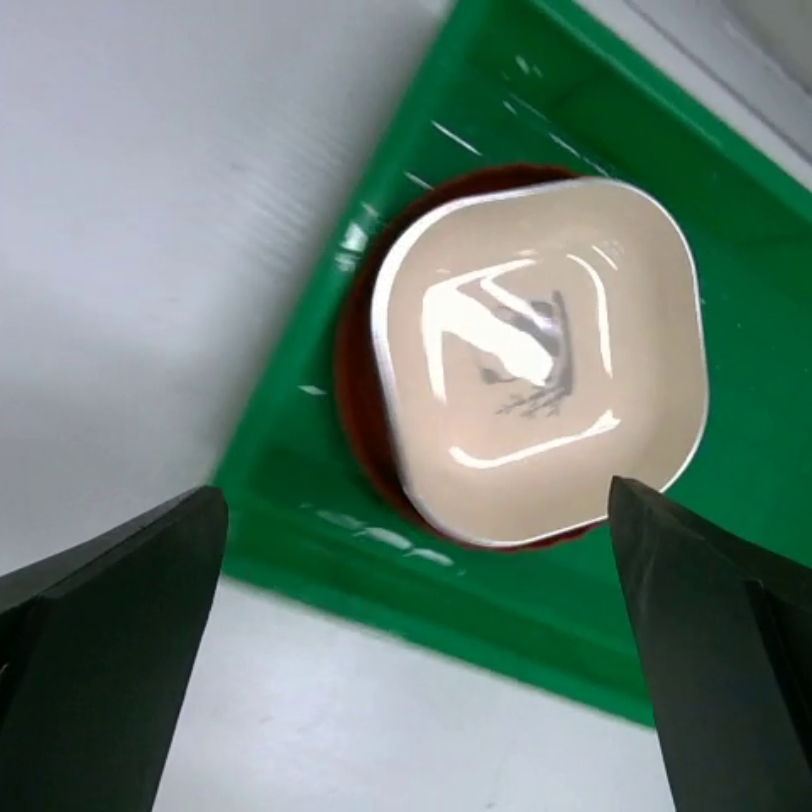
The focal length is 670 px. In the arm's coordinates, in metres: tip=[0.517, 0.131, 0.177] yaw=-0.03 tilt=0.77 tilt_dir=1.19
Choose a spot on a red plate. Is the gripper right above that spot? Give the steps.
Red plate: at (354, 347)
Where the gripper would land: (322, 405)
Gap right in the picture ≈ 0.010 m
Gap up in the picture ≈ 0.026 m
Picture right, in the arm's axes = (cos(yaw), sin(yaw)) = (cos(-0.03), sin(-0.03)) = (1.000, -0.030)
Picture up, in the arm's axes = (-sin(yaw), cos(yaw)) = (0.030, 1.000)
Move = gap right · picture right + gap up · picture up = 0.010 · (1.000, -0.030) + 0.026 · (0.030, 1.000) = (0.011, 0.026) m
New position = tip + move = (0.517, 0.131) + (0.011, 0.026) = (0.528, 0.157) m
Distance to move = √(0.011² + 0.026²) = 0.028 m
Lined up (within 0.02 m)? 0.028 ≥ 0.02, so no
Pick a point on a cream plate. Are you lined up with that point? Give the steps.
Cream plate: at (538, 362)
Where the gripper would land: (322, 405)
Gap right in the picture ≈ 0.092 m
Gap up in the picture ≈ 0.017 m
Picture right, in the arm's axes = (cos(yaw), sin(yaw)) = (cos(-0.03), sin(-0.03)) = (1.000, -0.030)
Picture up, in the arm's axes = (-sin(yaw), cos(yaw)) = (0.030, 1.000)
Move = gap right · picture right + gap up · picture up = 0.092 · (1.000, -0.030) + 0.017 · (0.030, 1.000) = (0.093, 0.014) m
New position = tip + move = (0.517, 0.131) + (0.093, 0.014) = (0.610, 0.145) m
Distance to move = √(0.093² + 0.014²) = 0.094 m
Lined up (within 0.02 m)? 0.094 ≥ 0.02, so no
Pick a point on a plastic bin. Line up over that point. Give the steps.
Plastic bin: at (809, 440)
Where the gripper would land: (322, 405)
Gap right in the picture ≈ 0.268 m
Gap up in the picture ≈ -0.036 m
Picture right, in the arm's axes = (cos(yaw), sin(yaw)) = (cos(-0.03), sin(-0.03)) = (1.000, -0.030)
Picture up, in the arm's axes = (-sin(yaw), cos(yaw)) = (0.030, 1.000)
Move = gap right · picture right + gap up · picture up = 0.268 · (1.000, -0.030) + (-0.036) · (0.030, 1.000) = (0.267, -0.044) m
New position = tip + move = (0.517, 0.131) + (0.267, -0.044) = (0.784, 0.087) m
Distance to move = √(0.267² + (-0.044)²) = 0.271 m
Already lined up (within 0.02 m)? 0.271 ≥ 0.02, so no
